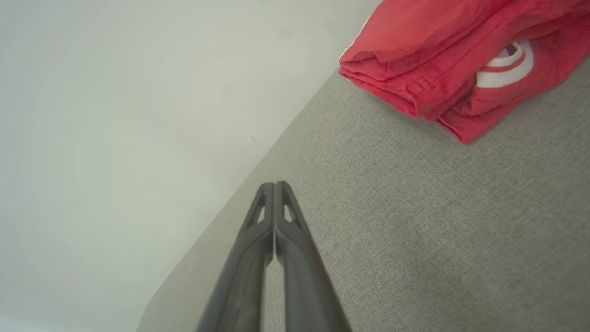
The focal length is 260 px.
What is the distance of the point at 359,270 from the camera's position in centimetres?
20.7

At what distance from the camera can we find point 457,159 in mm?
195

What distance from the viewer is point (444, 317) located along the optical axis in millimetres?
149

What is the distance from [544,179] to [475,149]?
0.154 feet

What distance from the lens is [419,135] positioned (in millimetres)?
235

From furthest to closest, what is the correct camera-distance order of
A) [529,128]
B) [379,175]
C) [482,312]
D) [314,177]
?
[314,177] > [379,175] > [529,128] > [482,312]

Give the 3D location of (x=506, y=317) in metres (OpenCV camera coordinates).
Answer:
(0.113, 0.081, 0.129)

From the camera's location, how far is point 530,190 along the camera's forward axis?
0.15 m

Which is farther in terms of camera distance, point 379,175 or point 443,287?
point 379,175

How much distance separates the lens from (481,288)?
14.4 centimetres

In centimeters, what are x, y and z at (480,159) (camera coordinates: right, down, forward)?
(13.1, -0.4, 18.2)

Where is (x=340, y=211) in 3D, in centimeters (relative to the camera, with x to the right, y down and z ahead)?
(4.6, 4.6, 26.0)

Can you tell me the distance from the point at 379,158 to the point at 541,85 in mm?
127

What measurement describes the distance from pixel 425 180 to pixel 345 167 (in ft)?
0.33

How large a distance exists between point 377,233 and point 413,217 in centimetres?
3.2

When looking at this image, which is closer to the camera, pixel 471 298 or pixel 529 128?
pixel 471 298

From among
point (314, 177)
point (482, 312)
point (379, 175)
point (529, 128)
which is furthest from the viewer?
point (314, 177)

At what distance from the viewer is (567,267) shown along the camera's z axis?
0.12 metres

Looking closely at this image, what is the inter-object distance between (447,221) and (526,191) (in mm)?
47

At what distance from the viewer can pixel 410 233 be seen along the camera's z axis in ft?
0.63

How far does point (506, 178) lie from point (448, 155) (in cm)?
4.5

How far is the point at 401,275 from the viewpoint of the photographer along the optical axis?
181 mm

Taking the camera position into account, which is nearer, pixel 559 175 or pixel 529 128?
pixel 559 175
